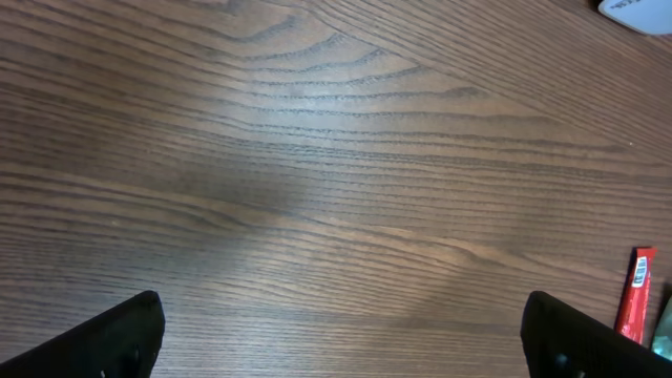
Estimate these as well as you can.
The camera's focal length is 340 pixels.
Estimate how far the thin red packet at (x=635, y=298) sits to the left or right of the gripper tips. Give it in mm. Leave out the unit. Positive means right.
331
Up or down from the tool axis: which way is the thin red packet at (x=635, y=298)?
down
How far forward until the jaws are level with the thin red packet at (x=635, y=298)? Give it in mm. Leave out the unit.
213
